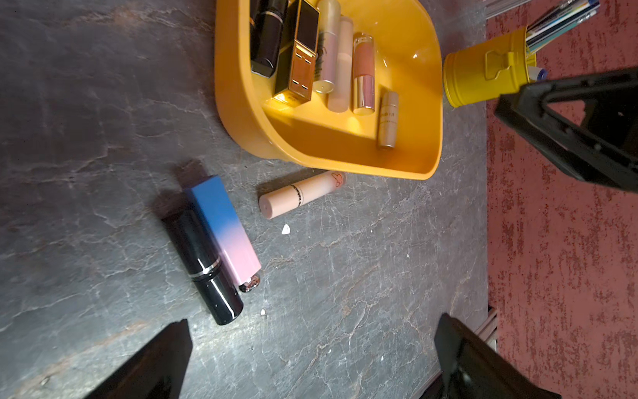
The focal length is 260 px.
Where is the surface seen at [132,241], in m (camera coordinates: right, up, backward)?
(-0.108, -0.022, -0.149)

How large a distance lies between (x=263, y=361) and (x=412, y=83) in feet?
1.023

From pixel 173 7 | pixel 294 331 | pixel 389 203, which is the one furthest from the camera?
pixel 389 203

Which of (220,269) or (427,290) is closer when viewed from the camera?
(220,269)

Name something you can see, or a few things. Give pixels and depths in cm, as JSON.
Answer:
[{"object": "blue-pink lipstick", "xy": [223, 228], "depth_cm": 16.7}]

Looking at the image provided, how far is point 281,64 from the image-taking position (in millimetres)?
203

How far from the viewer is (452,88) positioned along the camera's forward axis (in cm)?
45.4

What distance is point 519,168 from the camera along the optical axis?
648 mm

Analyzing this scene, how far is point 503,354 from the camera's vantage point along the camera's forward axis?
26.97 inches

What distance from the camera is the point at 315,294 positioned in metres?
0.252

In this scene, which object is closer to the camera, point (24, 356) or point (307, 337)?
point (24, 356)

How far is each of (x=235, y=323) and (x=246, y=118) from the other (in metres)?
0.141

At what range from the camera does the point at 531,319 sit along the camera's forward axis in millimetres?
641

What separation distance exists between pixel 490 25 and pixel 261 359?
0.883 metres

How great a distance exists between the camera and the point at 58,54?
0.125 meters

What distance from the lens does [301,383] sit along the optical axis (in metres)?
0.241

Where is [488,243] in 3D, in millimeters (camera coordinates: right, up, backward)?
(445, -107, -702)
